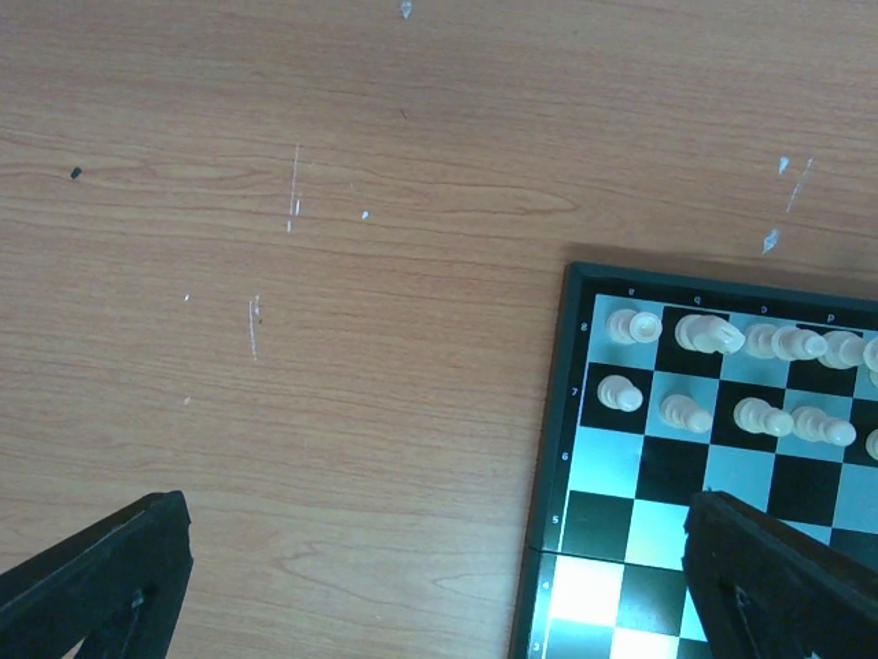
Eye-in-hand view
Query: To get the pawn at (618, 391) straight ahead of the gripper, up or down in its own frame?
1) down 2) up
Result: 1
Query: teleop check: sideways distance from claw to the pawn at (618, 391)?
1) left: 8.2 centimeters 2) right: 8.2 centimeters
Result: 2
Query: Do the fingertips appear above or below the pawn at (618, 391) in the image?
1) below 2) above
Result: 1
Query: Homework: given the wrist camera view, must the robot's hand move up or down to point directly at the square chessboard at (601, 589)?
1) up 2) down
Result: 2
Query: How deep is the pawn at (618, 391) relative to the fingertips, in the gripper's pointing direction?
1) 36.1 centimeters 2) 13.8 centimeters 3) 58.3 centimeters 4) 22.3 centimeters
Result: 2
